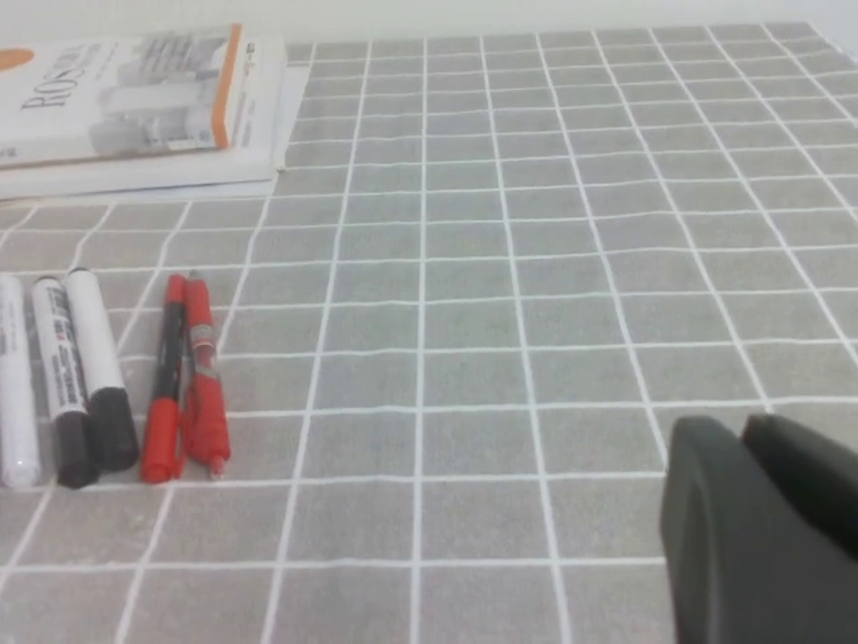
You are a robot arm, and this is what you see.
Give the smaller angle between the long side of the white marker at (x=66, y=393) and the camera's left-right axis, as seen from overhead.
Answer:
65°
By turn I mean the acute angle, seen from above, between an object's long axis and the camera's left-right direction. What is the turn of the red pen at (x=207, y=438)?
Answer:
74°
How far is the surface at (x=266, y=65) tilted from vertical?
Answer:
71°
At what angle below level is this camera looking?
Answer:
37°
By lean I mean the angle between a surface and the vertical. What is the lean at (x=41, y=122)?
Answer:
88°
